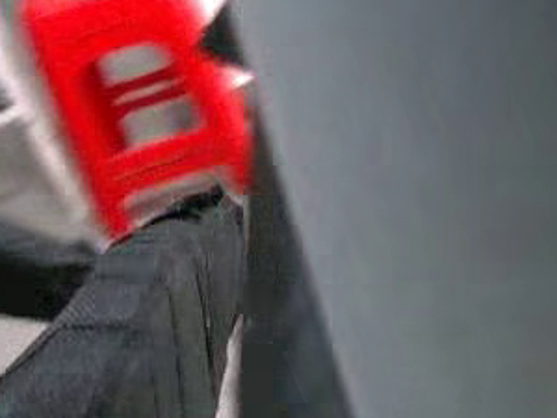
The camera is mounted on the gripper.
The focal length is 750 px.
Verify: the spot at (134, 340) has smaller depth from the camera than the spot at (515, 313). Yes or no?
no
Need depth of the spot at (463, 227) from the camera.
4.7 cm
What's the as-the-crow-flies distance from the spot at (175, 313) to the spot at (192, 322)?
0.4 cm
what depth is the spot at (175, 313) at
8.1 cm
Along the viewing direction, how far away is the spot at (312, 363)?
8.3 cm
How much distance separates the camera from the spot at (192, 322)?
8.5 cm
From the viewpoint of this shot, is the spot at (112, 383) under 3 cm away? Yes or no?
no
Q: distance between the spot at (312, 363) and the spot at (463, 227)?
4.0 cm
